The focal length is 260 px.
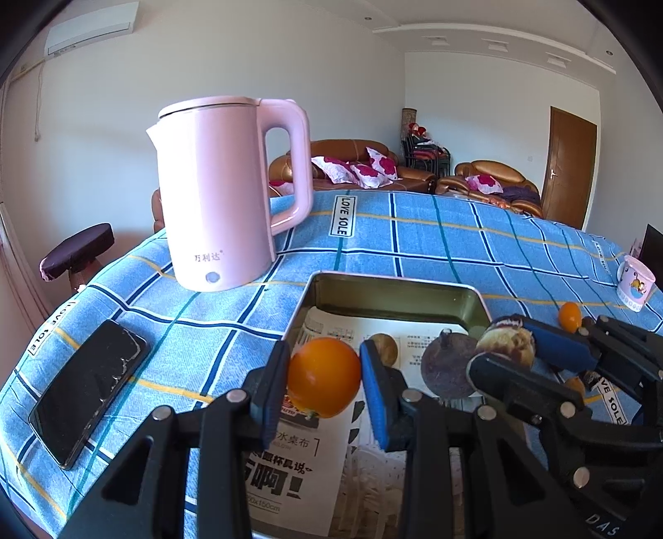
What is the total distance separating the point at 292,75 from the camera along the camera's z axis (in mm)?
2000

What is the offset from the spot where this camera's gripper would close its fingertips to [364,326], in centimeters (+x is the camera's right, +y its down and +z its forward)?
(3.7, 0.4, 9.4)

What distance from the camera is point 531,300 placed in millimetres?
246

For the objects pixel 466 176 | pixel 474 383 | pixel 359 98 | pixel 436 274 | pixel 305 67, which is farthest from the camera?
pixel 466 176

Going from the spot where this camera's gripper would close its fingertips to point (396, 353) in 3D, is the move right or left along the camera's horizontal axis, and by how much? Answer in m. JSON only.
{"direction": "right", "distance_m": 0.054}

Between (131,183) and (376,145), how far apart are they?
2.888 m

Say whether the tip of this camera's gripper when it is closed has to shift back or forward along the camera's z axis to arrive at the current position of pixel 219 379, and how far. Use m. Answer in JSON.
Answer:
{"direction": "forward", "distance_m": 0.039}

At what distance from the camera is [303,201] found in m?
0.300

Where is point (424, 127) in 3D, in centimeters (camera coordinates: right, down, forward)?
(174.4, -271.0, 353.5)

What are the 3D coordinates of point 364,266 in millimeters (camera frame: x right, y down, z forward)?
(50, -21, 312)

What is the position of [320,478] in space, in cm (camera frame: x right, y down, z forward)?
(-0.2, 11.2, 11.4)

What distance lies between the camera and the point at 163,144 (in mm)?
196

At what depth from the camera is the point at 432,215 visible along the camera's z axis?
1.243ft

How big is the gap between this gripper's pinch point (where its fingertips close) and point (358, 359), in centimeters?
2.4

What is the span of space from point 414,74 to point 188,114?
16.049 feet

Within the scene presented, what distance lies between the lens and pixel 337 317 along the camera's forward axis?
0.234m

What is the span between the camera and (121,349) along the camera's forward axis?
0.574ft

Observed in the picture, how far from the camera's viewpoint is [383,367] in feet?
0.312

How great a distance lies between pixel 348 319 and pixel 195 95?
7.567 ft

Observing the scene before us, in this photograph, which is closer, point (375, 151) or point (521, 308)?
point (521, 308)

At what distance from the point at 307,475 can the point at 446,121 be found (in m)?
4.668

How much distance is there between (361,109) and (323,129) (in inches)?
32.61

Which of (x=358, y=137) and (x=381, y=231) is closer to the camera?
(x=381, y=231)

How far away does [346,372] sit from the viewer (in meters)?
0.106

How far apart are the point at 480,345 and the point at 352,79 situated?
12.128 ft

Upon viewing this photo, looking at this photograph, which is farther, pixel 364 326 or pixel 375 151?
pixel 375 151

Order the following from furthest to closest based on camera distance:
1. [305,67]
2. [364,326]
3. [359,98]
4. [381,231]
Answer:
1. [359,98]
2. [305,67]
3. [381,231]
4. [364,326]
